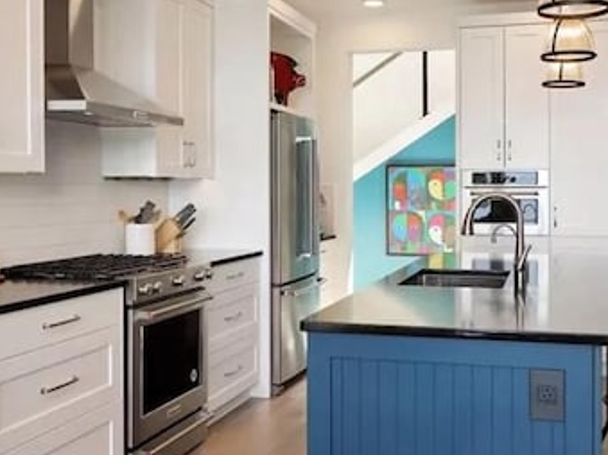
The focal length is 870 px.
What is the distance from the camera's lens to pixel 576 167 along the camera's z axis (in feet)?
18.8

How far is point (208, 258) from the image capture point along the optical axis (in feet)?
15.3

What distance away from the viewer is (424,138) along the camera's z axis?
8980 mm

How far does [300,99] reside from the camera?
20.1 ft

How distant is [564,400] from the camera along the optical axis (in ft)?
6.91

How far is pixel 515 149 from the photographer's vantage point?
19.2 feet

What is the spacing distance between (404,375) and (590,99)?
402cm

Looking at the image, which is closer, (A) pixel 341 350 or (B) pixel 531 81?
(A) pixel 341 350

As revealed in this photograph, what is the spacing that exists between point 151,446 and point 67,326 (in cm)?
84

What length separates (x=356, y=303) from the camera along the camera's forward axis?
262 cm

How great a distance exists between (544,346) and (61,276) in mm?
2112

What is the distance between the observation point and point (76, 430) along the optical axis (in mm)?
3183

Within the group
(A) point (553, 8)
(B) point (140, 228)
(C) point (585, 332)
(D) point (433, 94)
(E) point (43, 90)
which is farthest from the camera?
(D) point (433, 94)

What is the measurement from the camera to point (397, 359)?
2.26m

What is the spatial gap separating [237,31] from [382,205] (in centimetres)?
428

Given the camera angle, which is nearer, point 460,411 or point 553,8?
point 460,411

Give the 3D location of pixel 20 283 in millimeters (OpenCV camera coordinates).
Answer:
(-1089, 220, 3378)

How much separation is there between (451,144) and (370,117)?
0.88 m

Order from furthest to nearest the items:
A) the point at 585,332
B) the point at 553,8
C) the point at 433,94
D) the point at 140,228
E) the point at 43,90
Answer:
the point at 433,94, the point at 140,228, the point at 43,90, the point at 553,8, the point at 585,332

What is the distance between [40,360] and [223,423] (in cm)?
189

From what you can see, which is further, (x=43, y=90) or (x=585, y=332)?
(x=43, y=90)

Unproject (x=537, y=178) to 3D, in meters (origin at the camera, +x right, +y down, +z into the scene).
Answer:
(1.57, -0.33, 5.80)

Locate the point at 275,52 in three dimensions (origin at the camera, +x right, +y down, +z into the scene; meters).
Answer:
(-0.19, -1.19, 6.04)
